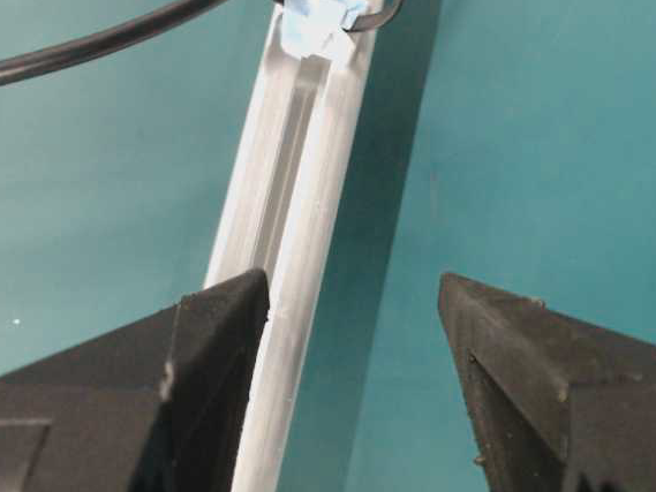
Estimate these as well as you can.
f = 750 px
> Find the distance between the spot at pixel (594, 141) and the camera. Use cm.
24.1 cm
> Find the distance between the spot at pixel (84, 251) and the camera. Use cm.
21.3 cm
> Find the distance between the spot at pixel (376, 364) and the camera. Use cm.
21.6 cm
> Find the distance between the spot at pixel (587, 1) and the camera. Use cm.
25.2 cm
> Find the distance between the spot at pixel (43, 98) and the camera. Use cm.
22.1 cm
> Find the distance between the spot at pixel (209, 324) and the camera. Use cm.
10.4 cm
